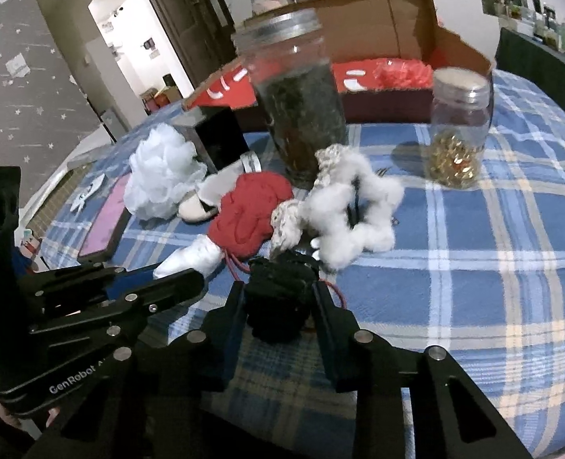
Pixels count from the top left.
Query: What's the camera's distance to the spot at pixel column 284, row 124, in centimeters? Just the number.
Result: 15
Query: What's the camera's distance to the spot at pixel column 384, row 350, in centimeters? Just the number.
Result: 7
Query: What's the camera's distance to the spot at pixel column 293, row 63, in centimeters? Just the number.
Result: 12
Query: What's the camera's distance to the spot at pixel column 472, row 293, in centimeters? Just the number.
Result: 10
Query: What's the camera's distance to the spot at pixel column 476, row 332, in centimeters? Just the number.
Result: 9
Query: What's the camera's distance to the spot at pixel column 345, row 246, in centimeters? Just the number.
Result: 13
